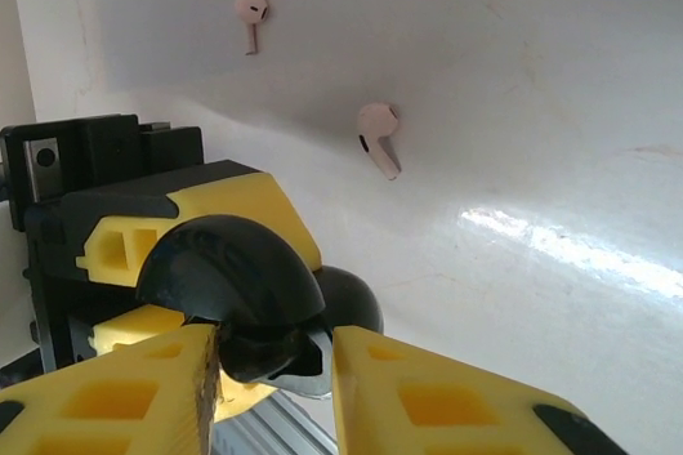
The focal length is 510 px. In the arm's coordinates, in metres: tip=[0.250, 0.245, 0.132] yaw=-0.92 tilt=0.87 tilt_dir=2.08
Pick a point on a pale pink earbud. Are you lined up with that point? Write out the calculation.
Pale pink earbud: at (378, 121)
Where the gripper would land if it went straight down: (285, 341)
Gap right in the image ≈ -0.069 m (as if seen from straight overhead; perspective puts the point's pixel right of the landing spot)
Gap up in the image ≈ 0.009 m
Image right, in the arm's axes = (cos(yaw), sin(yaw)) = (cos(-0.92), sin(-0.92)) = (0.606, -0.796)
Image up, in the arm's axes = (-sin(yaw), cos(yaw)) = (0.796, 0.606)
Move = gap right × image right + gap up × image up = -0.069 × (0.606, -0.796) + 0.009 × (0.796, 0.606) = (-0.035, 0.060) m
Target = tip + move = (0.250, 0.245) + (-0.035, 0.060) = (0.215, 0.305) m
Length of the move = √((-0.035)² + 0.060²) = 0.069 m
Lined up (within 0.02 m)? 0.069 ≥ 0.02, so no
